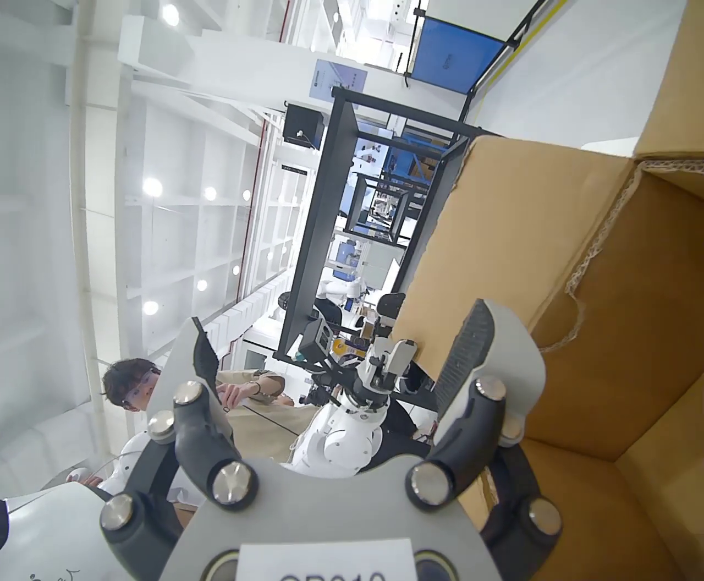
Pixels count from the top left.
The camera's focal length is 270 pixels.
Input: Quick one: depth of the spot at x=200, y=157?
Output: 4122 mm
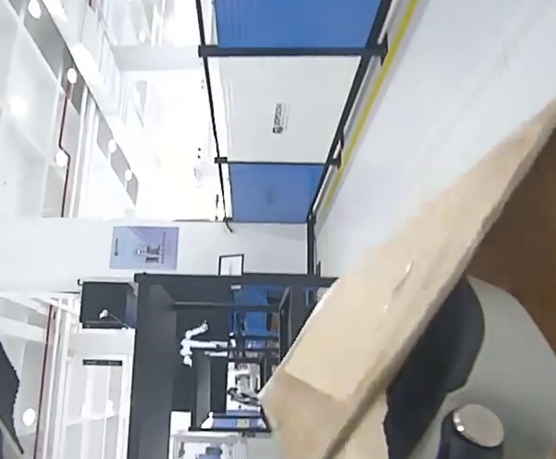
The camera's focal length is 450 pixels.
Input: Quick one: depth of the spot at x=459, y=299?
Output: 94 mm
